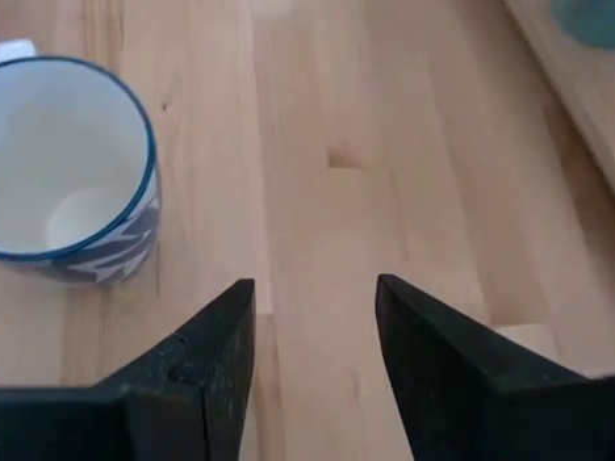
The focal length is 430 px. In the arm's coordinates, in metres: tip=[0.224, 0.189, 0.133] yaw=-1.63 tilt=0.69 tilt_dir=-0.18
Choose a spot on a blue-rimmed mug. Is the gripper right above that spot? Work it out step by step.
Blue-rimmed mug: at (41, 166)
Spot straight below the gripper: (268, 339)
Offset right in the picture ≈ -0.122 m
Offset up in the picture ≈ 0.082 m
Picture right, in the arm's axes = (cos(yaw), sin(yaw)) = (cos(-1.63), sin(-1.63)) = (-0.059, -0.998)
Picture up, in the arm's axes = (-sin(yaw), cos(yaw)) = (0.998, -0.059)
Move = offset right × picture right + offset up × picture up = -0.122 × (-0.059, -0.998) + 0.082 × (0.998, -0.059) = (0.089, 0.117) m
Goal = tip + move = (0.224, 0.189) + (0.089, 0.117) = (0.313, 0.306) m
Length of the move = √(0.089² + 0.117²) = 0.147 m
Lined up (within 0.02 m)? 0.147 ≥ 0.02, so no
